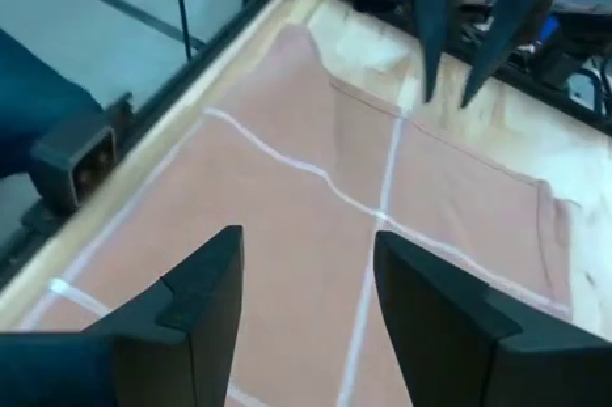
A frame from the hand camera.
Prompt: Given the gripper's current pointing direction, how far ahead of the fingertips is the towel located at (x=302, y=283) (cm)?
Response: 15.7 cm along the approach axis.

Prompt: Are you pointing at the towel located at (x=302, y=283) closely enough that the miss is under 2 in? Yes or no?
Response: No

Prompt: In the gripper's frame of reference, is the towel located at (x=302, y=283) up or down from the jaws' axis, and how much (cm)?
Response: You'd move 12.2 cm down.

